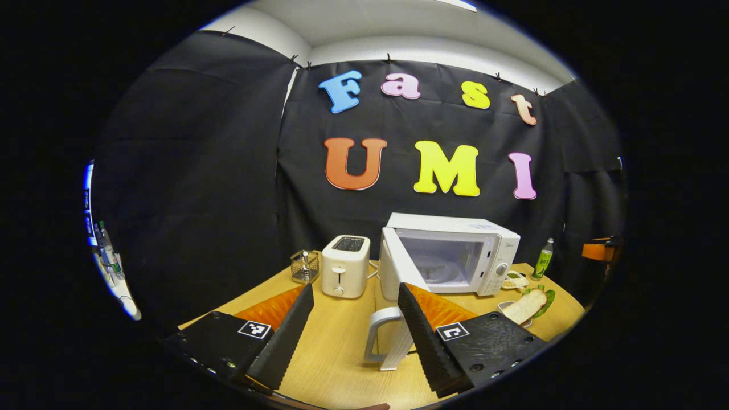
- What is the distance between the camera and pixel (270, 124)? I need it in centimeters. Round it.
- 70 centimeters.
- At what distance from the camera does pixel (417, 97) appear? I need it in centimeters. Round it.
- 74 centimeters.
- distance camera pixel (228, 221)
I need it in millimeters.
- 586 millimeters.
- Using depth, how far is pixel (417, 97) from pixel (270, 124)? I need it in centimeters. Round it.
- 75 centimeters.
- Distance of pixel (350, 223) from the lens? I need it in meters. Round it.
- 0.83 meters.
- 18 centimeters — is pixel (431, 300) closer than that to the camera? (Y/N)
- Y.
